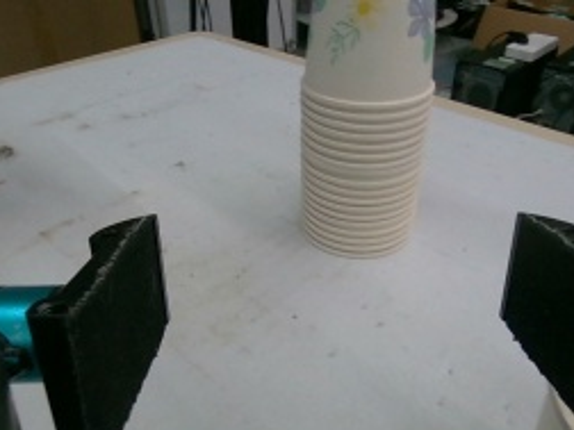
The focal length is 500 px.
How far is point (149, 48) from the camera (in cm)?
63.6
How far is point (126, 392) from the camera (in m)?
0.087
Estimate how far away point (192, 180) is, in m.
0.373
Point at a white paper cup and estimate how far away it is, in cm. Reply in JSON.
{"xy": [372, 37], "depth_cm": 22.4}
